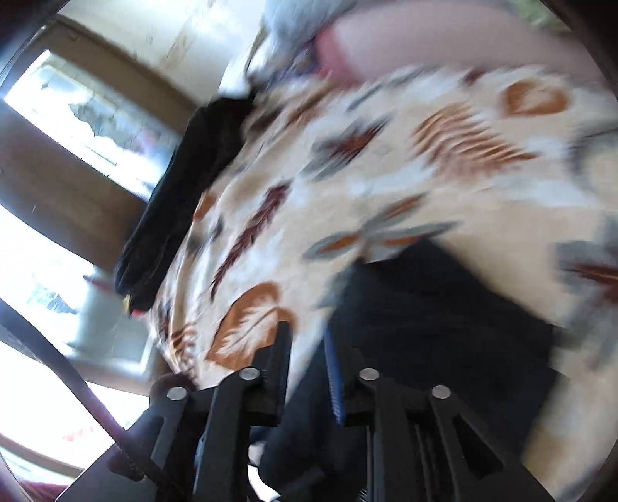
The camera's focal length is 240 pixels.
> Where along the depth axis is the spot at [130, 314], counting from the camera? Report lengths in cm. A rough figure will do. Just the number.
51
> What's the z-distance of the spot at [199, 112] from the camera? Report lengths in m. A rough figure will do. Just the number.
0.52
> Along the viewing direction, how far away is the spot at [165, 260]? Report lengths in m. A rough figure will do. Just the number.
0.53
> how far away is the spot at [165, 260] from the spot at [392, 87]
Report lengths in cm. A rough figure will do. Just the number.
64
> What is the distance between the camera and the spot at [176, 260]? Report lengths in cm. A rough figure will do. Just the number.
52
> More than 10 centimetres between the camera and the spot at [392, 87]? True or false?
true
